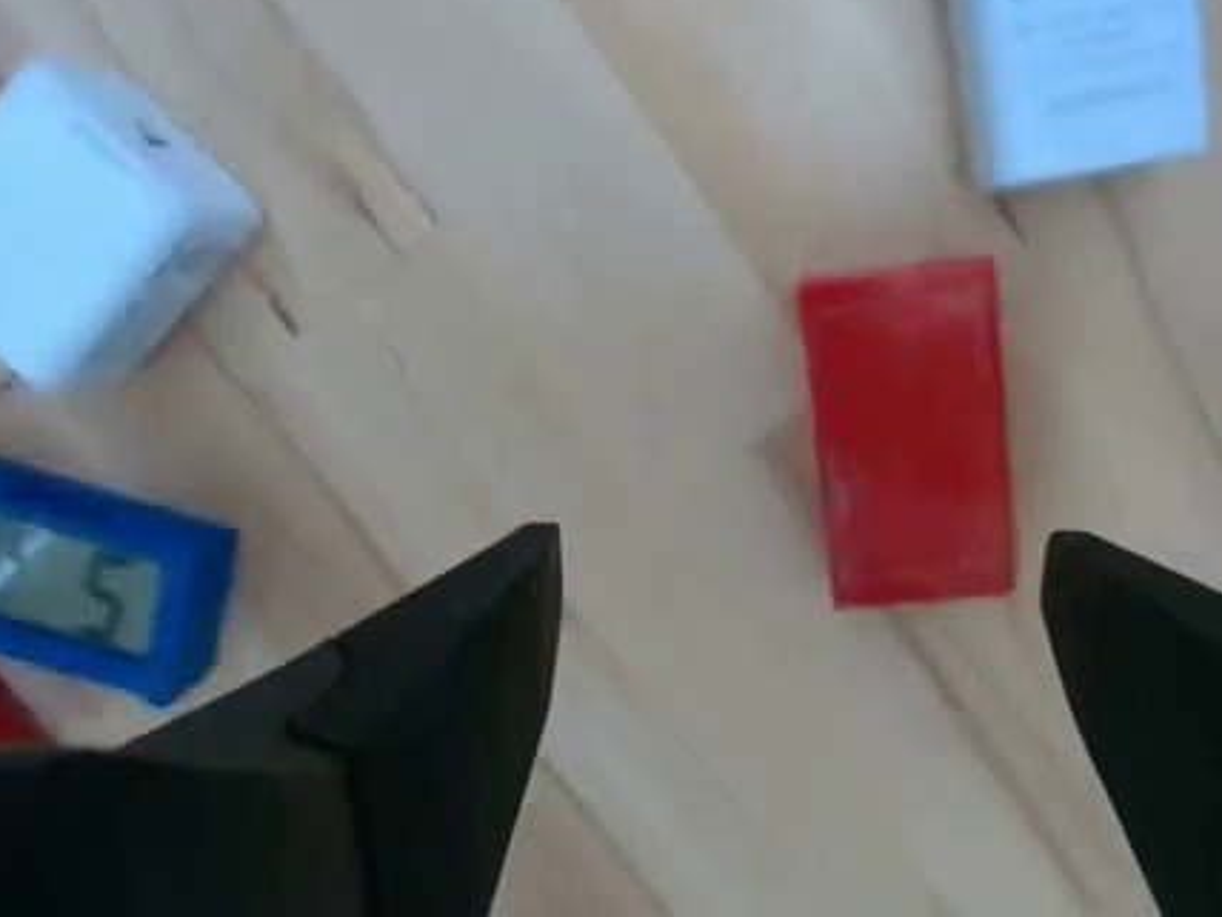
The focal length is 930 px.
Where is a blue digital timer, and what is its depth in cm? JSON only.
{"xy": [49, 569], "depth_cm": 17.9}
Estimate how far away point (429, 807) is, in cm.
7.0
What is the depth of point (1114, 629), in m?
0.090
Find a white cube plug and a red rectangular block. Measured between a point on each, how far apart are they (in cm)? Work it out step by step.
White cube plug: pixel (69, 227), depth ≈ 15.4 cm
Red rectangular block: pixel (909, 427), depth ≈ 16.1 cm
Offset across the image ≈ 14.5 cm
Depth offset = 16.1 − 15.4 = 0.7 cm
Straight-line distance = √(offset across the image² + depth offset²) = √(14.5² + 0.7²) = 14.5 cm
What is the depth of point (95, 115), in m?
0.152
